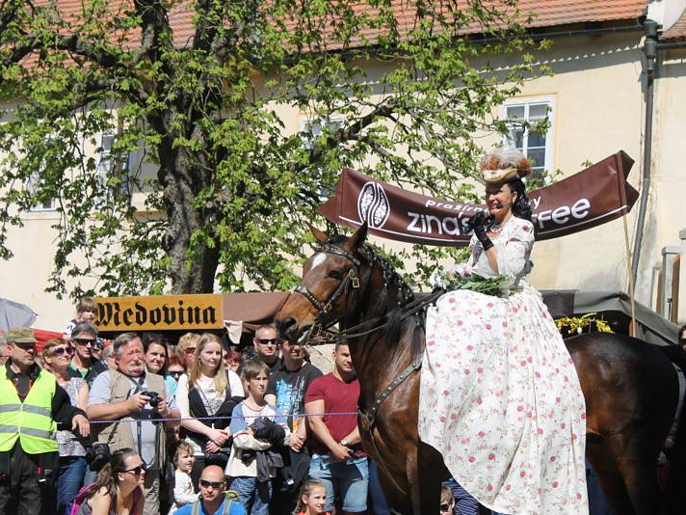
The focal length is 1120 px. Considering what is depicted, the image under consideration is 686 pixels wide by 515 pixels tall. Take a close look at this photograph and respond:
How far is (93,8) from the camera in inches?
650

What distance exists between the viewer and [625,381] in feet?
24.9

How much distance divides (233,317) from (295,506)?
4.85m

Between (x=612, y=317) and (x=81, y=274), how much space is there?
9384mm

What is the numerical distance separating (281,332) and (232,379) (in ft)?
9.79

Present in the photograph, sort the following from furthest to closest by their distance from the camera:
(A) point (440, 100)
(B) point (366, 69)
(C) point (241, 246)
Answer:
(B) point (366, 69) → (A) point (440, 100) → (C) point (241, 246)

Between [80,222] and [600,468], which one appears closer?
[600,468]

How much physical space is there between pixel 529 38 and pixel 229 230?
6637 millimetres

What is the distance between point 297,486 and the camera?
9470 mm

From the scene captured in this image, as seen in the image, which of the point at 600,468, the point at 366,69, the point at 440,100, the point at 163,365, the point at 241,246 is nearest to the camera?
the point at 600,468

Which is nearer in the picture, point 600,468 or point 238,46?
point 600,468

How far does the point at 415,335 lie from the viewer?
749 cm

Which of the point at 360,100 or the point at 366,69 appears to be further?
the point at 366,69

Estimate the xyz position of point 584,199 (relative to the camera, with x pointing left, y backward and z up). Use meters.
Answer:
(-2.25, -10.42, 0.54)

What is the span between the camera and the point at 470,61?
22.7 meters

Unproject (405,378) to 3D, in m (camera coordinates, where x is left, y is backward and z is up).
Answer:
(-0.41, -7.32, -0.79)

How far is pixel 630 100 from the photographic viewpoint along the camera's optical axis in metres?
21.6

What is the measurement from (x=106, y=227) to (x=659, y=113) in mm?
10779

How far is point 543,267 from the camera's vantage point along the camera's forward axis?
22458 millimetres

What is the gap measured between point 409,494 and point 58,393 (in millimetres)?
3613

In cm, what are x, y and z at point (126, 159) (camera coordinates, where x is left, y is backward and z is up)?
(341, -1762, 154)

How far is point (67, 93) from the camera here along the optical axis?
16980mm

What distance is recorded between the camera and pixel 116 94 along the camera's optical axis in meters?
16.8
